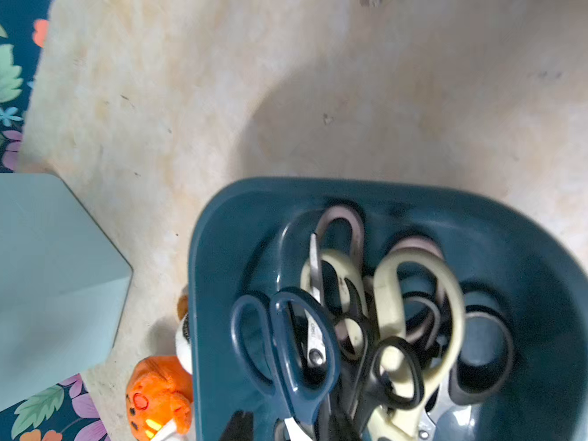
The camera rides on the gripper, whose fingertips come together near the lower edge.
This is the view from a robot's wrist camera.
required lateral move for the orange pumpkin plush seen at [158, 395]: left
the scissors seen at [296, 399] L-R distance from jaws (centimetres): 0.8 right
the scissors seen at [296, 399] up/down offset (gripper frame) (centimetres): 4.2 down
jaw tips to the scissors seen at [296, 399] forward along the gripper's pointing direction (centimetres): 4.7
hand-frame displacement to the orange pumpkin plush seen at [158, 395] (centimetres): 9.4 left; 10.0 down; 9.9 forward
